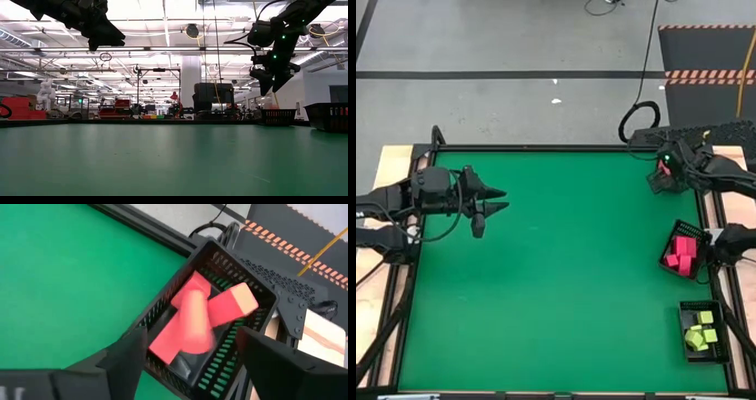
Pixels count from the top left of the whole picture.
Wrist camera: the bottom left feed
<question>How far are the tips of the gripper jaws from the black tray located at [255, 286]?
Options: 307 millimeters | 140 millimeters</question>
<answer>140 millimeters</answer>
